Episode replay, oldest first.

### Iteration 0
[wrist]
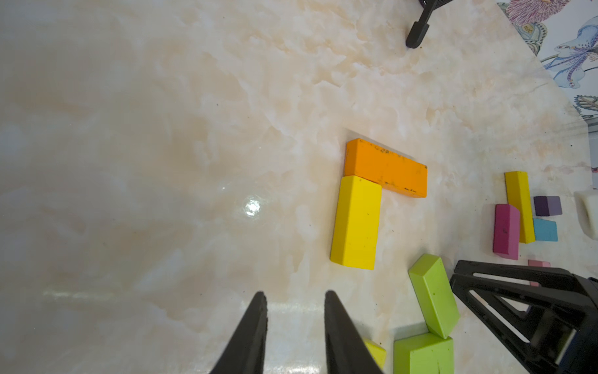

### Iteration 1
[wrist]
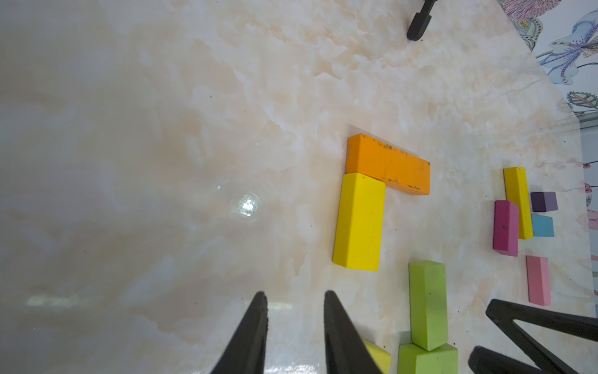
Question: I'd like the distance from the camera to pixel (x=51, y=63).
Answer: 0.091m

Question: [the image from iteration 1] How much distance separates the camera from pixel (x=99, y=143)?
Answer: 0.097m

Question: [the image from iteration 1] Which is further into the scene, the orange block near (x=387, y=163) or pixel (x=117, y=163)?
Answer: the orange block near (x=387, y=163)

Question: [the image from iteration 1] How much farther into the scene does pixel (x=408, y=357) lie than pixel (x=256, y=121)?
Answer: 0.039m

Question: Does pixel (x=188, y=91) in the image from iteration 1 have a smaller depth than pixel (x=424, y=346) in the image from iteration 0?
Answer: yep

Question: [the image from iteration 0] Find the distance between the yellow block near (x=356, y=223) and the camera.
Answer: 0.159m

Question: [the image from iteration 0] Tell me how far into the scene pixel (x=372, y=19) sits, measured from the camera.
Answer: 0.206m

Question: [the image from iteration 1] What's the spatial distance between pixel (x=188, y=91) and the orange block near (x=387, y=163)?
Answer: 0.142m

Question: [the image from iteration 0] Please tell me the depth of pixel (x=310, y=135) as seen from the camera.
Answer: 0.163m

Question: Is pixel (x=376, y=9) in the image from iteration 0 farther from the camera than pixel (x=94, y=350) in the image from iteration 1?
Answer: yep

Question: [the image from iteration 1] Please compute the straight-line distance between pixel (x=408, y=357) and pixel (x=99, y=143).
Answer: 0.235m

